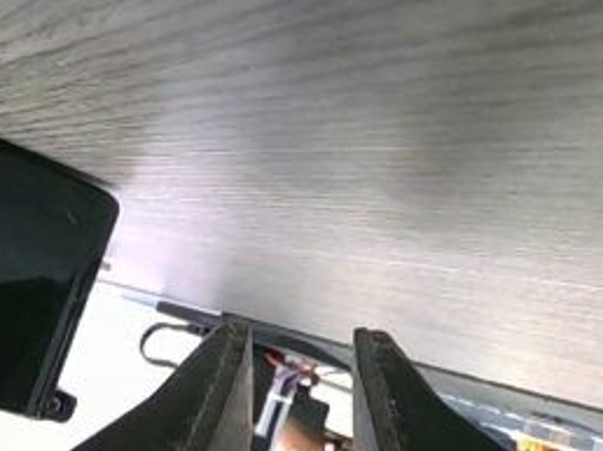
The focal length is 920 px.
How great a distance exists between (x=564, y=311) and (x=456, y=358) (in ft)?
0.581

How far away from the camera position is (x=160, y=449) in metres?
0.091

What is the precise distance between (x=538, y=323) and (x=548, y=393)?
7.50 inches

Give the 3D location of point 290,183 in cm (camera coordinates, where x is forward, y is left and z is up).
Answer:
(13.8, 0.2, 0.6)

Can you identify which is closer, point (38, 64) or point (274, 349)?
point (38, 64)

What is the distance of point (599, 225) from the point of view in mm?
104

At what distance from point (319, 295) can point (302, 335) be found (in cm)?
29.5

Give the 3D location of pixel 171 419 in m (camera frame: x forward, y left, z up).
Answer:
(0.100, 0.014, -0.021)

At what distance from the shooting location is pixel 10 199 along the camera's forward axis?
0.627 ft

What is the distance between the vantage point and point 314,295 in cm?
29.5

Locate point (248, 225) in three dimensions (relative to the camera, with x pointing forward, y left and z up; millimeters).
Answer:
(193, 11, 0)

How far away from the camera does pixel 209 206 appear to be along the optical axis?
0.617 feet

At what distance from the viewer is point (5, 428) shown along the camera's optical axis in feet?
2.990

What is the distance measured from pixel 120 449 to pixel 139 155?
75mm

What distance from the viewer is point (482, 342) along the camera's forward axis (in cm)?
26.3

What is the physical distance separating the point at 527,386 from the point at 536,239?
0.262m

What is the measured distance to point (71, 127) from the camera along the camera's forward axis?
0.151 m

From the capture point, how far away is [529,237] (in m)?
0.122
